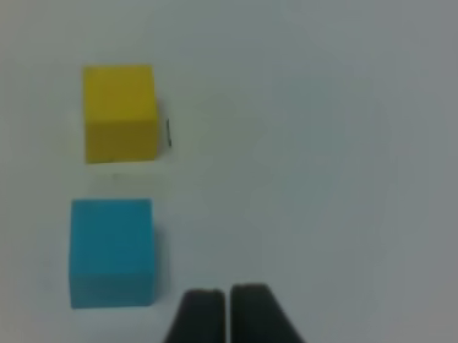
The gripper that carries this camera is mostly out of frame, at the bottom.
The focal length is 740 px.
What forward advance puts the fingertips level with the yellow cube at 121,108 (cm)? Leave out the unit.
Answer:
26.7
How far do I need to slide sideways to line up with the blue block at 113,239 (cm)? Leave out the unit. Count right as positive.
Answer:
-4.0
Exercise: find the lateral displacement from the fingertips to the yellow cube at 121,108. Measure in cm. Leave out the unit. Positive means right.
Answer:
-4.0
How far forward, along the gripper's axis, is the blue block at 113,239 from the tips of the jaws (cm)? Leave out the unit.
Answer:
20.0
